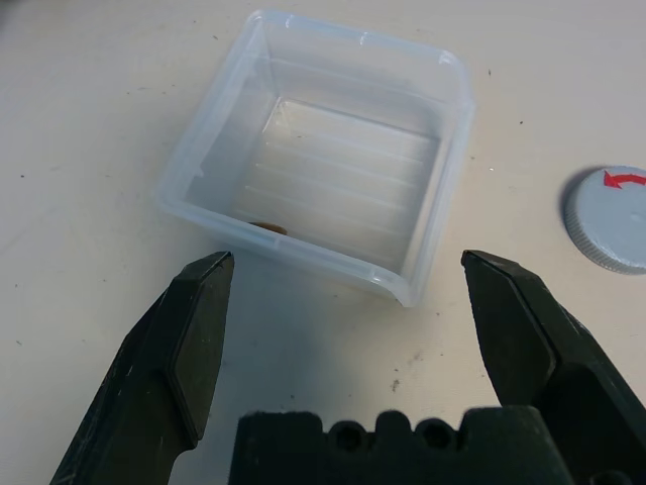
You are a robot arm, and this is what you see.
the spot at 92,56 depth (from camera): 22.8 cm
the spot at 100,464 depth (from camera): 6.1 cm
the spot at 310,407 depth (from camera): 15.7 cm
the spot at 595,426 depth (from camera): 7.1 cm
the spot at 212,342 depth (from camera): 10.3 cm
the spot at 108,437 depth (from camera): 6.5 cm
